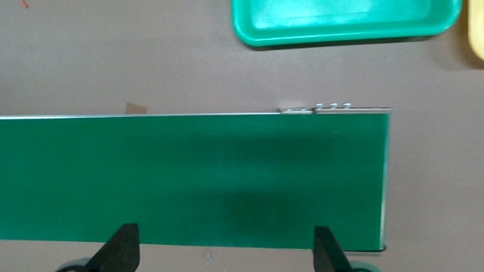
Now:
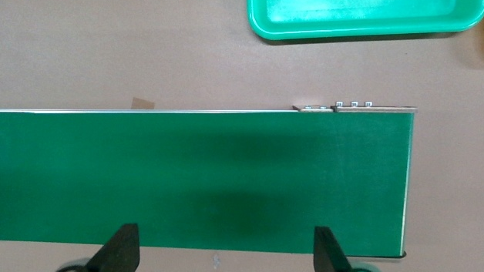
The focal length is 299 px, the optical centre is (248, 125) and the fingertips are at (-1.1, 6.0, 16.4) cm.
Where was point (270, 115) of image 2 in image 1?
[254, 117]
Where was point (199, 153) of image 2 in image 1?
[190, 155]
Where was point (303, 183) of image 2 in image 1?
[288, 181]
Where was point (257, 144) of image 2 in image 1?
[243, 145]
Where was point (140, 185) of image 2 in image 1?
[136, 186]
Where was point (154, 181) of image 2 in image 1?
[149, 182]
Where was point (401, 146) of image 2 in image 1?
[379, 145]
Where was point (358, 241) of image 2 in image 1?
[341, 237]
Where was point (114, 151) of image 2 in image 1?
[110, 154]
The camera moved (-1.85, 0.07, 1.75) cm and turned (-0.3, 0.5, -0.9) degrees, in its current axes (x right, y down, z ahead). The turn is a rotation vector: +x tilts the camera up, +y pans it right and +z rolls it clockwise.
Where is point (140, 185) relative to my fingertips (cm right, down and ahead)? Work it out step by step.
In image 1: (136, 186)
Lens distortion: small
Without the rotation = (136, 186) rotated by (0.3, -0.5, 0.9) degrees = (132, 183)
Shift in x = 132 - 140 = -8 px, too small to triangulate
Depth by eye ~ 31.6 cm
Right of the camera = (x - centre x) * depth / focal length = (140 - 248) * 31.6 / 299 = -11.4 cm
Down from the camera = (y - centre y) * depth / focal length = (185 - 125) * 31.6 / 299 = 6.3 cm
Offset = (right, down, depth) - fingertips = (-11.4, 6.3, 31.6) - (-1.1, 6.0, 16.4) = (-10.3, 0.3, 15.2) cm
Between the fingers? no
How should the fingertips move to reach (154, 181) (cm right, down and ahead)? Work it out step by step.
In image 1: (149, 182)
Lens distortion: small
Without the rotation = (149, 182) rotated by (0.3, -0.5, 0.9) degrees = (145, 179)
Shift in x = 145 - 154 = -9 px, too small to triangulate
Depth by eye ~ 31.5 cm
Right of the camera = (x - centre x) * depth / focal length = (154 - 248) * 31.5 / 299 = -9.9 cm
Down from the camera = (y - centre y) * depth / focal length = (181 - 125) * 31.5 / 299 = 5.9 cm
Offset = (right, down, depth) - fingertips = (-9.9, 5.9, 31.5) - (-1.1, 6.0, 16.4) = (-8.8, -0.1, 15.1) cm
Between the fingers? no
